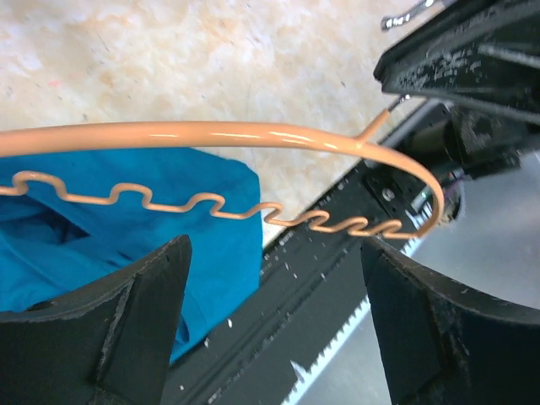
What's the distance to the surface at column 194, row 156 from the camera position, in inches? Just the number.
11.6
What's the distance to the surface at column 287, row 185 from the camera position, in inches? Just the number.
13.9
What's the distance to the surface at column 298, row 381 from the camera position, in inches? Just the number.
12.5
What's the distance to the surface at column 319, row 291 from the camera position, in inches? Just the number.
13.6
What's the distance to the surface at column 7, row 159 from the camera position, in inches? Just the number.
8.9
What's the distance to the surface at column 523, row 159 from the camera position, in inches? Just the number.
22.1
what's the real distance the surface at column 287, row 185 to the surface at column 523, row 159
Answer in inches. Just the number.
18.5
